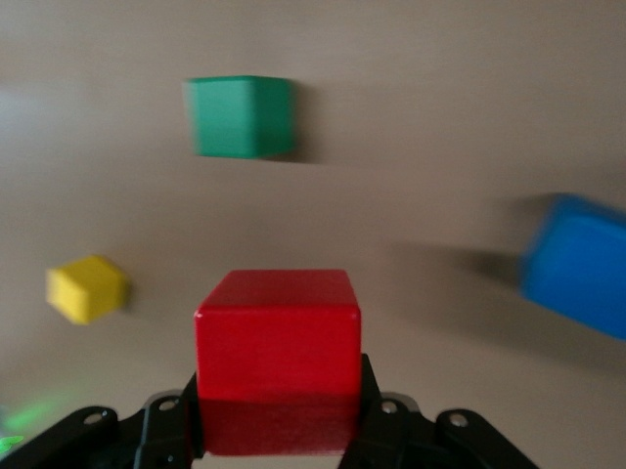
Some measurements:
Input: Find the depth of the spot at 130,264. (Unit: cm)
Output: Around 40.6 cm
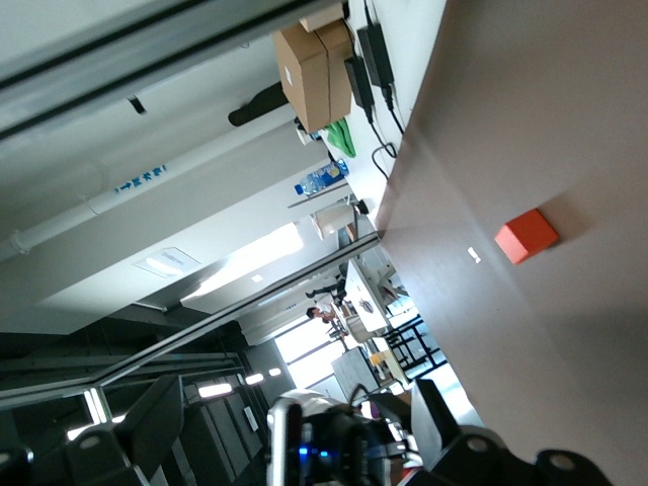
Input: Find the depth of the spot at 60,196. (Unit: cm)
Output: Around 243.9 cm
